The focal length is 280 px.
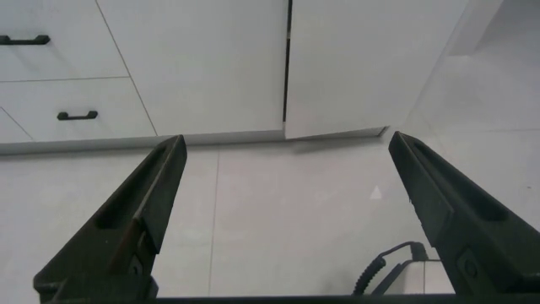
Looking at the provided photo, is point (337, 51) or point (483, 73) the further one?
point (483, 73)

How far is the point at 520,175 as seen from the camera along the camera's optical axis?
91.9 centimetres

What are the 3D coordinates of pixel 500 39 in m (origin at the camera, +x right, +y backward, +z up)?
(1.353, -1.544, 0.662)

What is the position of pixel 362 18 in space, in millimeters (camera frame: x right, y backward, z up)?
(212, -605, 304)

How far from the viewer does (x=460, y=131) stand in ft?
3.44

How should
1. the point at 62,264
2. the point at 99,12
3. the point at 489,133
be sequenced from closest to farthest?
1. the point at 62,264
2. the point at 99,12
3. the point at 489,133

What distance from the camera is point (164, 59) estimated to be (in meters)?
0.64

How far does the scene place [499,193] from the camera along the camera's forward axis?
866 millimetres

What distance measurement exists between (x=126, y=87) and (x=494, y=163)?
4.001ft

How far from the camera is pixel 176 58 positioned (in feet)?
2.12

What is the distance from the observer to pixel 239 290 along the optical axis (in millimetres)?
663

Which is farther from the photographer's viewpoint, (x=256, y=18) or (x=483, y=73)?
(x=483, y=73)

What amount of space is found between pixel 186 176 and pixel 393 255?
64.7 cm

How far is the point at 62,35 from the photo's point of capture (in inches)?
23.03

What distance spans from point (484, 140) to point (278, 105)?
0.84 meters

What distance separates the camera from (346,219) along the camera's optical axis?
0.79 meters

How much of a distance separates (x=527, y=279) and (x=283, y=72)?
2.237 feet

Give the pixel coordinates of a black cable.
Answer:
(369, 274)
